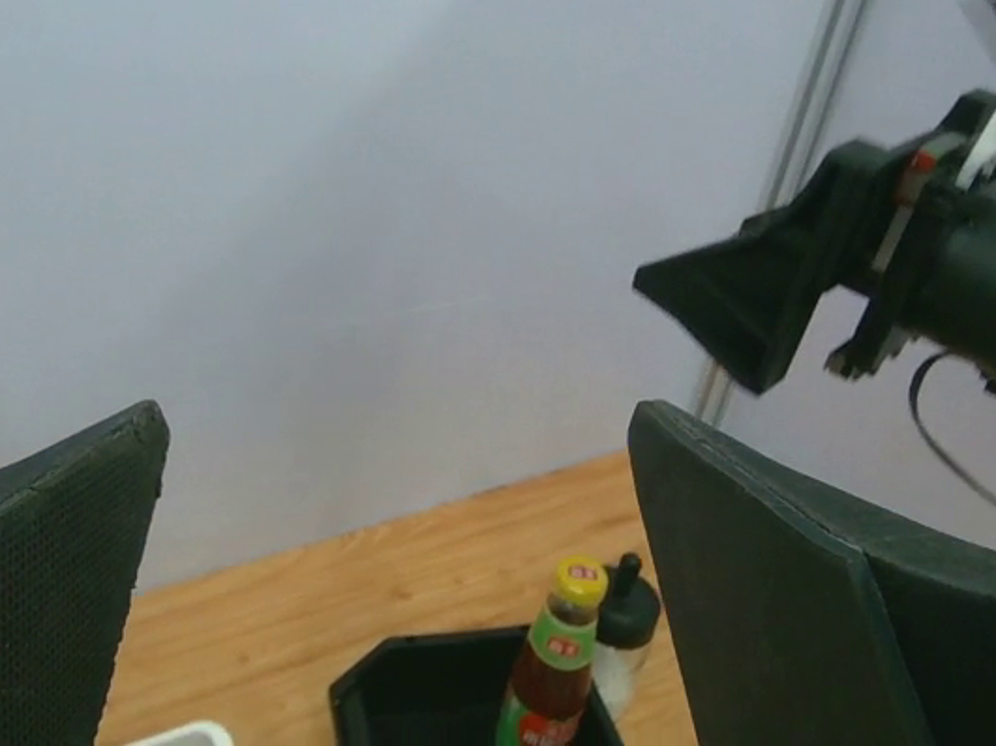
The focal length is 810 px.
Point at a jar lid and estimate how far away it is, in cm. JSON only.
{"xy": [631, 610], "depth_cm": 58.9}
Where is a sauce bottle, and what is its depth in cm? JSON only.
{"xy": [546, 690], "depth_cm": 52.5}
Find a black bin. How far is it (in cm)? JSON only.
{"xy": [421, 694], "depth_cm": 60.9}
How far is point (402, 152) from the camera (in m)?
0.619
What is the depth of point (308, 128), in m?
0.572
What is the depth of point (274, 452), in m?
0.692
